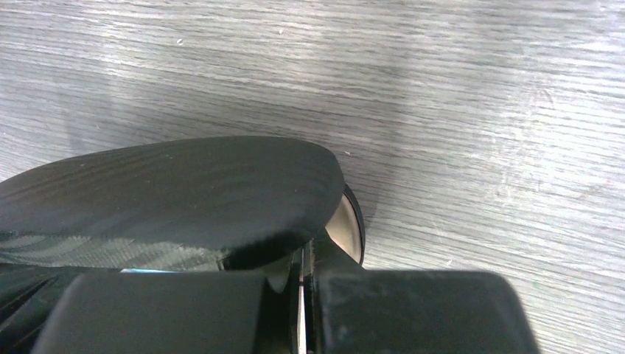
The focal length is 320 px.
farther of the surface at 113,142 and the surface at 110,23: the surface at 113,142
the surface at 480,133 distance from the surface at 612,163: 4.2 cm
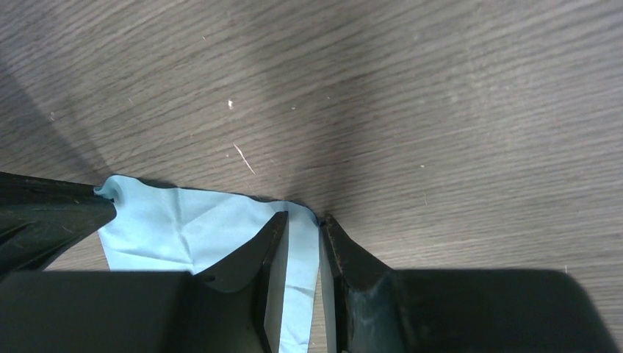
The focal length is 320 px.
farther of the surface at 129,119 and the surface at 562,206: the surface at 129,119
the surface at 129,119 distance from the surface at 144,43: 3.7 cm
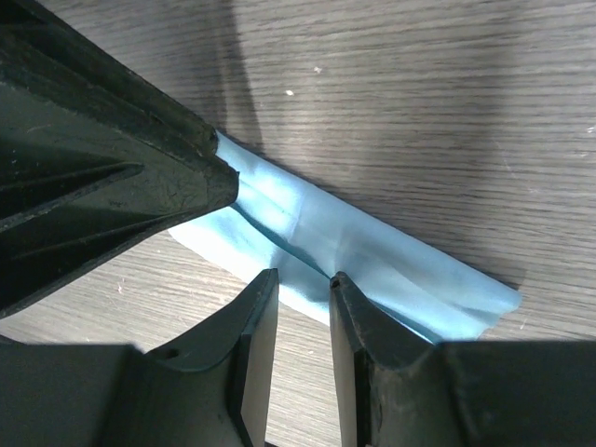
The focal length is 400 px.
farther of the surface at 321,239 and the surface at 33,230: the surface at 321,239
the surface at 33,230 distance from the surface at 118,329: 19.2 cm
